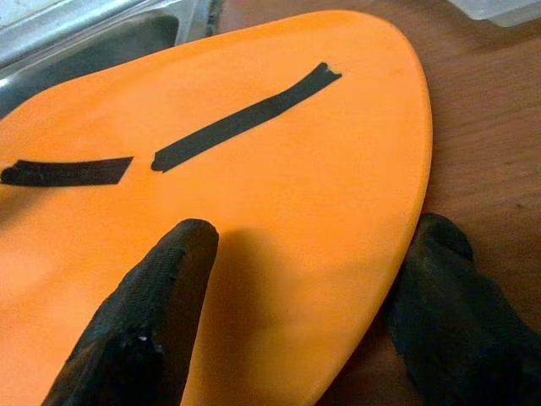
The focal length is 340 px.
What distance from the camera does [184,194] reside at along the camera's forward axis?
13.9 cm

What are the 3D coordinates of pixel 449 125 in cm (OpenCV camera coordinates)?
(6.4, -2.6, 12.0)

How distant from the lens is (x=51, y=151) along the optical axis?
20.1cm

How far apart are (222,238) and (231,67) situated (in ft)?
0.365

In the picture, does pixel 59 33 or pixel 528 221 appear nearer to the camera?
pixel 528 221

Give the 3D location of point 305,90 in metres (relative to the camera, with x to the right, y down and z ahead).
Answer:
(0.016, -0.048, 0.150)

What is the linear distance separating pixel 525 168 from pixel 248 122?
103 mm

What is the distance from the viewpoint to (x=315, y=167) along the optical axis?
0.120 m

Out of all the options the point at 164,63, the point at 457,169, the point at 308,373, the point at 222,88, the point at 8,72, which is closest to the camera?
the point at 308,373

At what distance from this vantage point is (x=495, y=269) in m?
0.089

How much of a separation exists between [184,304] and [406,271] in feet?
0.173

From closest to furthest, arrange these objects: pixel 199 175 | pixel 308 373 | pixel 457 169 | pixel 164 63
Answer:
pixel 308 373 → pixel 457 169 → pixel 199 175 → pixel 164 63

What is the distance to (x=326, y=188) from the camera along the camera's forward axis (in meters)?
0.112

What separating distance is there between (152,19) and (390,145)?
12.98 inches

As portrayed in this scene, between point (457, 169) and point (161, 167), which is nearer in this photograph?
point (457, 169)

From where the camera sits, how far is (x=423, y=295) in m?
0.076

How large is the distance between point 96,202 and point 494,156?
161 mm

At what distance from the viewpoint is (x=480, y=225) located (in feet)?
0.315

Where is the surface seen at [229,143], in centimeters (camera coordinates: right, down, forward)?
(-1.8, -2.5, 14.8)

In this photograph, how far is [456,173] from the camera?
0.352ft

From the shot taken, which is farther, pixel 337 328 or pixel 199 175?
pixel 199 175

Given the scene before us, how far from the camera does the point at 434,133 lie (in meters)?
0.120

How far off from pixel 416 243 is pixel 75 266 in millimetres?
127
